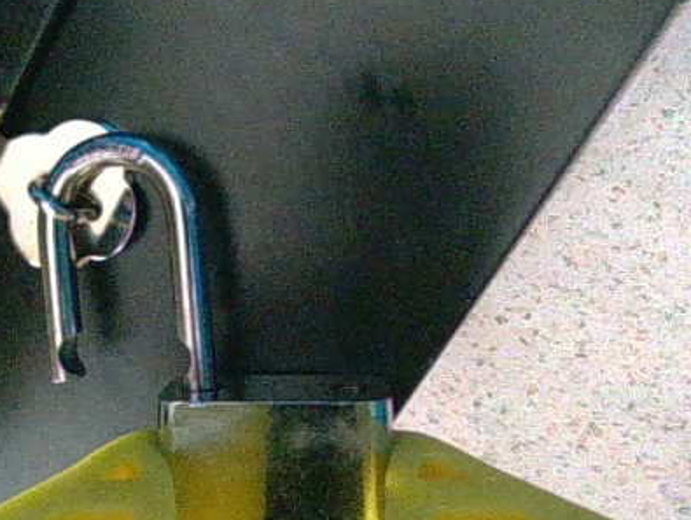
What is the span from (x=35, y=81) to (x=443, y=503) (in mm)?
76

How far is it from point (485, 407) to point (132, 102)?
0.721 feet

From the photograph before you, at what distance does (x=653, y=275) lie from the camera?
0.263 m

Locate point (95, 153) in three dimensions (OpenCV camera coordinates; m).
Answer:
(-0.034, -0.014, 0.089)

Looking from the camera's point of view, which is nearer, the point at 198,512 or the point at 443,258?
the point at 198,512

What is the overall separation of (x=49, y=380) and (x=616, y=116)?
22.1cm

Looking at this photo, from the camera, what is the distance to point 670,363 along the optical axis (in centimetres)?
26.7

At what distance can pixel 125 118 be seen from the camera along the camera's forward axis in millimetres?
91

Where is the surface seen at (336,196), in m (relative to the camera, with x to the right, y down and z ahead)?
(-0.001, -0.008, 0.091)

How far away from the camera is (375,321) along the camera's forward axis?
95 millimetres

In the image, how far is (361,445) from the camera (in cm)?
8.4

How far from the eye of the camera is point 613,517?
28.0cm

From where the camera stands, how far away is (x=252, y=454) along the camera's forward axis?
0.083 meters

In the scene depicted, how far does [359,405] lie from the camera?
84 millimetres

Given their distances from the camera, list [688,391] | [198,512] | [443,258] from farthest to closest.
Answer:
[688,391] → [443,258] → [198,512]

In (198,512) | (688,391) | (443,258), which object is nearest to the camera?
(198,512)

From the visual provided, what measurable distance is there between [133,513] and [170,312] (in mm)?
33

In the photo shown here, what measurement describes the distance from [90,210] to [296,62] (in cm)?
3.5

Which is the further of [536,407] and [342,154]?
[536,407]

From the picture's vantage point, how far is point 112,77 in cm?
9.0

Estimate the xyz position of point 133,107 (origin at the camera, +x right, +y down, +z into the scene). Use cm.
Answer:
(-2.9, -2.1, 9.0)

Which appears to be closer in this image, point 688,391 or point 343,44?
point 343,44
